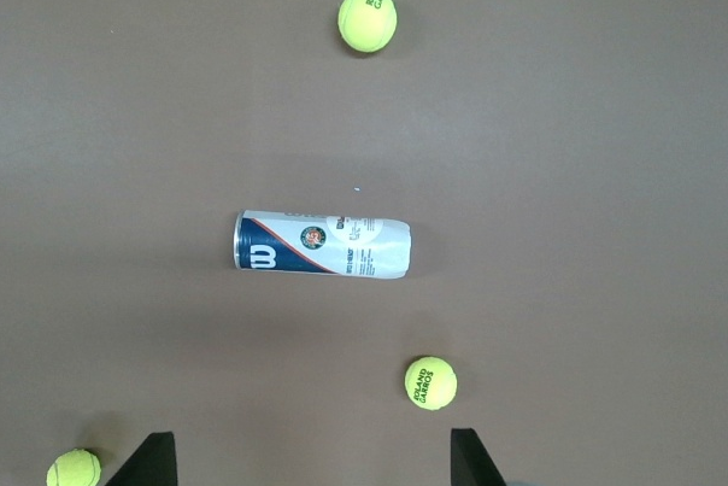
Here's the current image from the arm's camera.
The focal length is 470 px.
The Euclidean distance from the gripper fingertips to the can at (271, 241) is sixteen inches.
